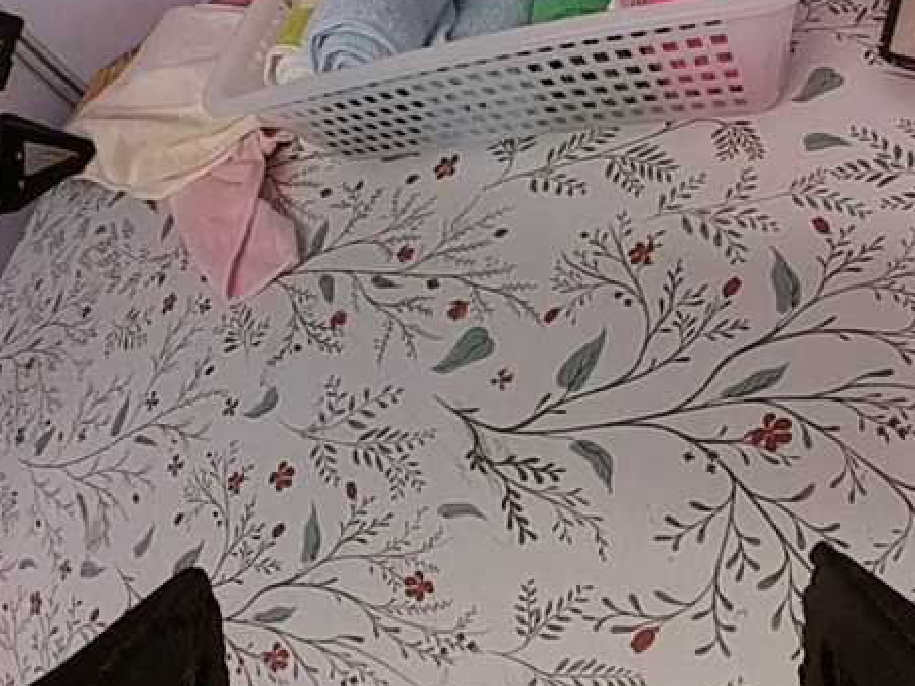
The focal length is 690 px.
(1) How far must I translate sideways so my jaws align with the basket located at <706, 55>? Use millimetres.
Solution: 85 mm right
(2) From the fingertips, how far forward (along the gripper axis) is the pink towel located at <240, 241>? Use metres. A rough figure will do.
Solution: Approx. 0.34 m
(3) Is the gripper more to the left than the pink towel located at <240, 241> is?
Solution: No
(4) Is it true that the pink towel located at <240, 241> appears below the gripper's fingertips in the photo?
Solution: No
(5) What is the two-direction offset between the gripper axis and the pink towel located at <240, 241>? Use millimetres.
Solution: 178 mm left, then 89 mm down
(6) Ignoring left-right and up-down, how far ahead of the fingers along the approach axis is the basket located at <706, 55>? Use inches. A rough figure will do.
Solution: Approx. 9 in
